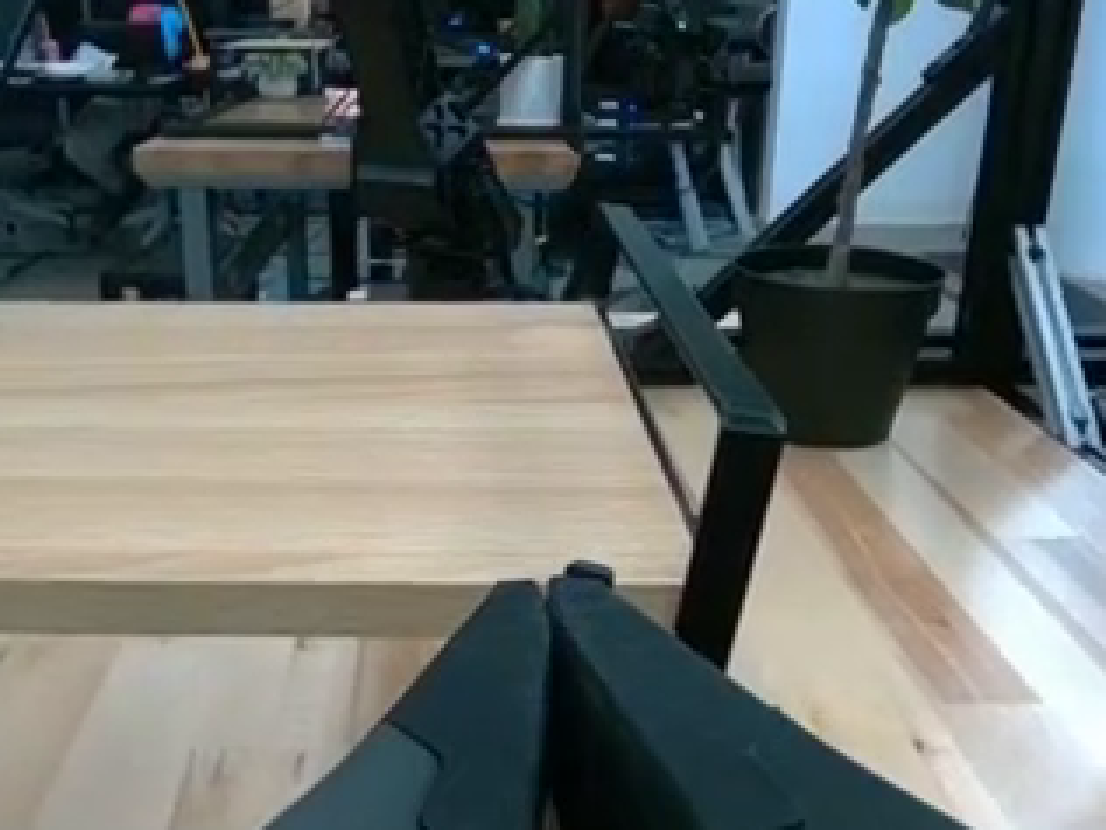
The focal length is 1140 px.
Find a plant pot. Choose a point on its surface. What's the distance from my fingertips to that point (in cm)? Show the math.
Where the fingertips would meet: at (555, 630), depth ≈ 11.0 cm
Plant pot: at (838, 348), depth ≈ 62.3 cm
Ahead = object depth - fingertip depth = 62.3 - 11.0 = 51.3 cm
Right of the fingertips ≈ 20.4 cm
Down from the fingertips ≈ -6.5 cm
Total distance = √(ahead² + right² + down²) = √(51.3² + 20.4² + (-6.5)²) = 55.6 cm
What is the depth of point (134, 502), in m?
0.223
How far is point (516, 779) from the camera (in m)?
0.066
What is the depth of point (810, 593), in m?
0.488
